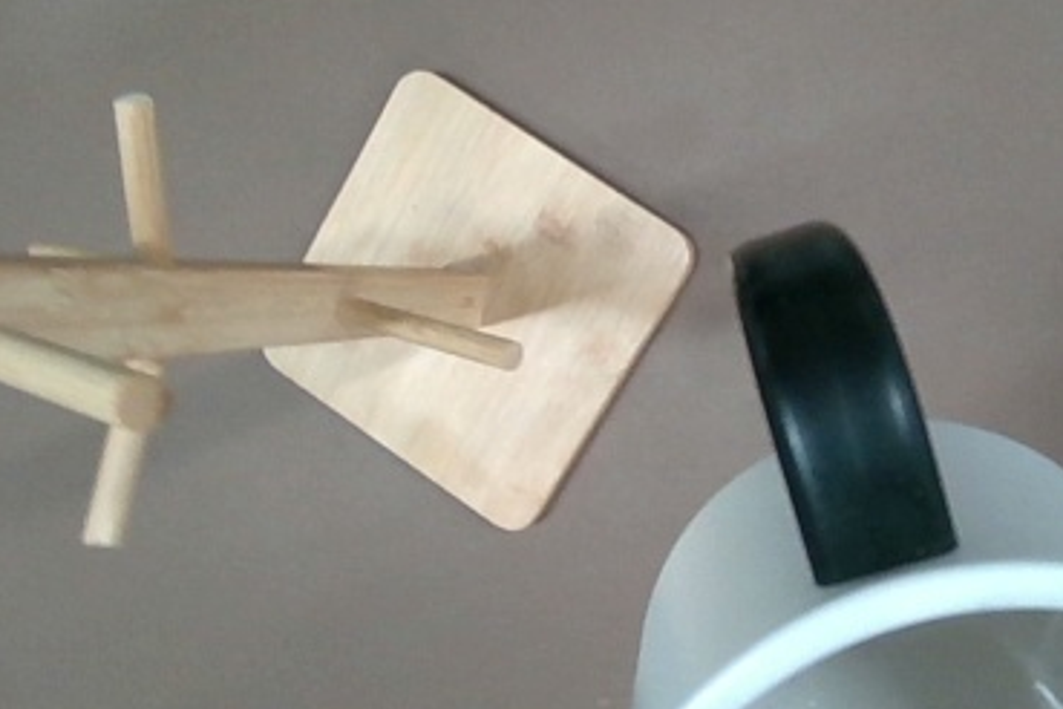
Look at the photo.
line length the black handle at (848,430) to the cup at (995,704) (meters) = 0.102
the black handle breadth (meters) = 0.015
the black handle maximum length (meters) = 0.039
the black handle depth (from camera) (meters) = 0.114
